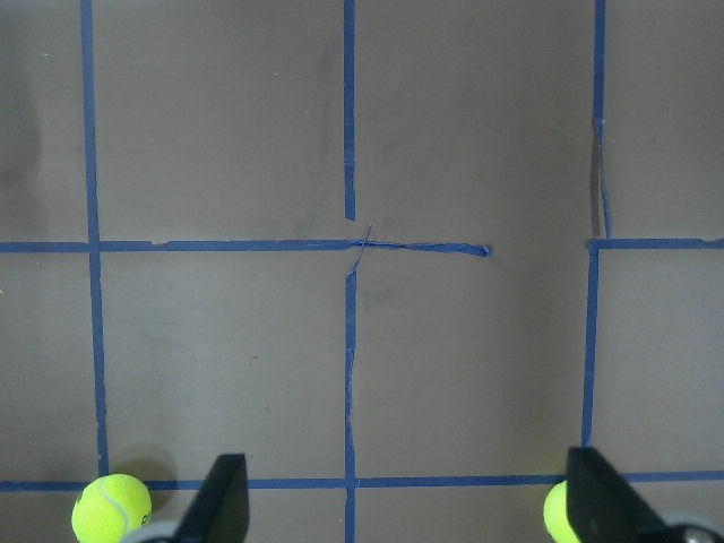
[INFO] depth at pixel x=566, y=157: 19.8 inches
[INFO] camera-to-pixel x=293, y=432 distance: 20.7 inches
[INFO] point-to-point distance pixel x=337, y=465–pixel x=566, y=157: 14.9 inches
[INFO] distance pixel x=411, y=43 to pixel x=363, y=415: 14.2 inches
[INFO] pixel x=411, y=43 range from camera: 19.3 inches
